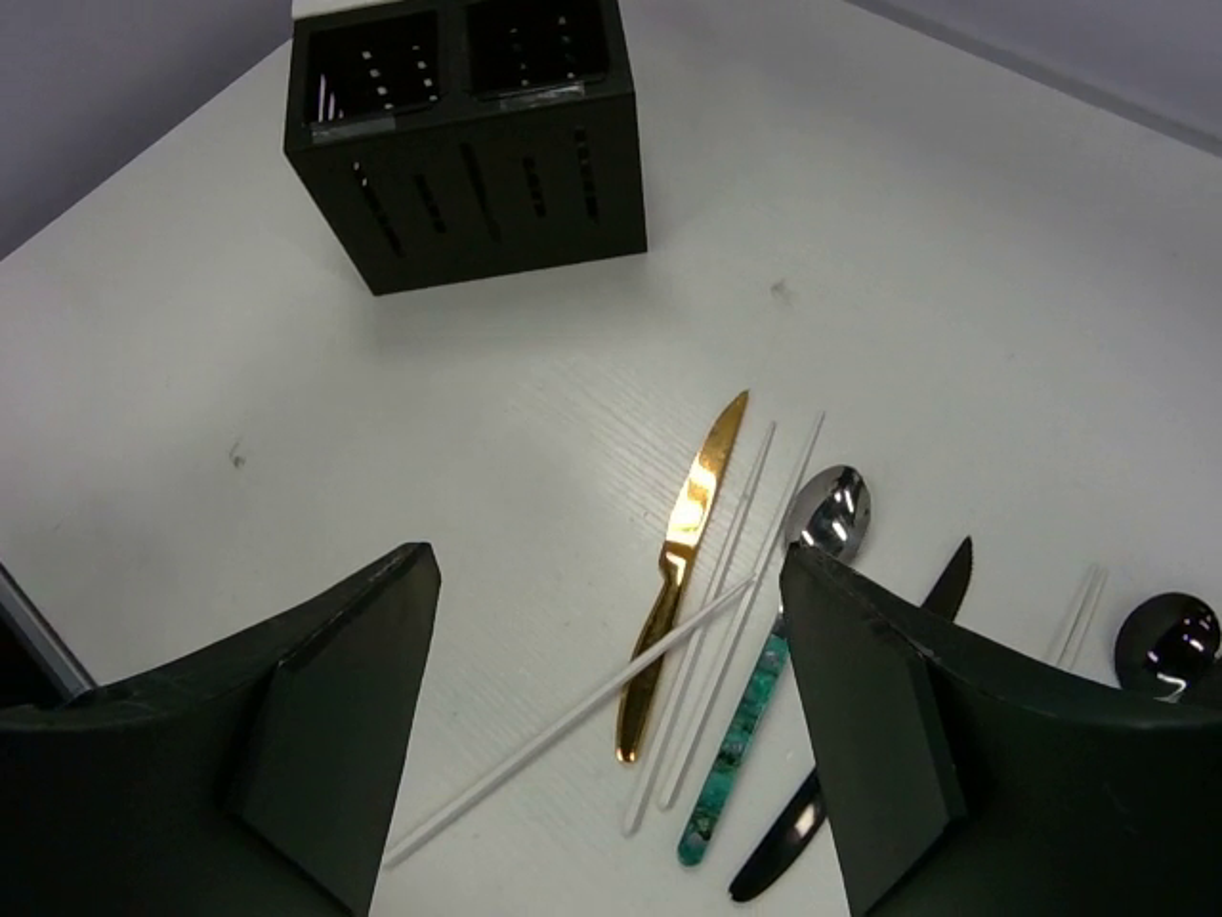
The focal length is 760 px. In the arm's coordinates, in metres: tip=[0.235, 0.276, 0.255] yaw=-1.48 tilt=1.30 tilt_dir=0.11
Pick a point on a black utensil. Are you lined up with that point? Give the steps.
Black utensil: pixel (779, 847)
Spot straight below the gripper: (657, 714)
Gap right in the picture ≈ 0.055 m
Gap up in the picture ≈ -0.060 m
Picture right, in the arm's axes = (cos(yaw), sin(yaw)) = (cos(-1.48), sin(-1.48)) = (0.091, -0.996)
Picture up, in the arm's axes = (-sin(yaw), cos(yaw)) = (0.996, 0.091)
Move = gap right × picture right + gap up × picture up = 0.055 × (0.091, -0.996) + (-0.060) × (0.996, 0.091) = (-0.055, -0.060) m
New position = tip + move = (0.235, 0.276) + (-0.055, -0.060) = (0.180, 0.216) m
Length of the move = √((-0.055)² + (-0.060)²) = 0.081 m
Lined up (within 0.02 m)? 0.081 ≥ 0.02, so no
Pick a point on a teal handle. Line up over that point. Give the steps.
Teal handle: pixel (734, 746)
Spot straight below the gripper: (657, 714)
Gap right in the picture ≈ 0.037 m
Gap up in the picture ≈ -0.016 m
Picture right, in the arm's axes = (cos(yaw), sin(yaw)) = (cos(-1.48), sin(-1.48)) = (0.091, -0.996)
Picture up, in the arm's axes = (-sin(yaw), cos(yaw)) = (0.996, 0.091)
Move = gap right × picture right + gap up × picture up = 0.037 × (0.091, -0.996) + (-0.016) × (0.996, 0.091) = (-0.013, -0.038) m
New position = tip + move = (0.235, 0.276) + (-0.013, -0.038) = (0.222, 0.238) m
Length of the move = √((-0.013)² + (-0.038)²) = 0.040 m
Already lined up (within 0.02 m)? 0.040 ≥ 0.02, so no
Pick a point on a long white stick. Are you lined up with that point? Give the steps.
Long white stick: pixel (575, 717)
Spot straight below the gripper: (657, 714)
Gap right in the picture ≈ -0.040 m
Gap up in the picture ≈ -0.001 m
Picture right, in the arm's axes = (cos(yaw), sin(yaw)) = (cos(-1.48), sin(-1.48)) = (0.091, -0.996)
Picture up, in the arm's axes = (-sin(yaw), cos(yaw)) = (0.996, 0.091)
Move = gap right × picture right + gap up × picture up = -0.040 × (0.091, -0.996) + (-0.001) × (0.996, 0.091) = (-0.005, 0.040) m
New position = tip + move = (0.235, 0.276) + (-0.005, 0.040) = (0.230, 0.316) m
Length of the move = √((-0.005)² + 0.040²) = 0.040 m
Lined up (within 0.02 m)? 0.040 ≥ 0.02, so no
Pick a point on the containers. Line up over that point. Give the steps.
Containers: pixel (468, 182)
Spot straight below the gripper: (657, 714)
Gap right in the picture ≈ -0.093 m
Gap up in the picture ≈ 0.276 m
Picture right, in the arm's axes = (cos(yaw), sin(yaw)) = (cos(-1.48), sin(-1.48)) = (0.091, -0.996)
Picture up, in the arm's axes = (-sin(yaw), cos(yaw)) = (0.996, 0.091)
Move = gap right × picture right + gap up × picture up = -0.093 × (0.091, -0.996) + 0.276 × (0.996, 0.091) = (0.266, 0.118) m
New position = tip + move = (0.235, 0.276) + (0.266, 0.118) = (0.501, 0.394) m
Length of the move = √(0.266² + 0.118²) = 0.291 m
Already lined up (within 0.02 m)? 0.291 ≥ 0.02, so no
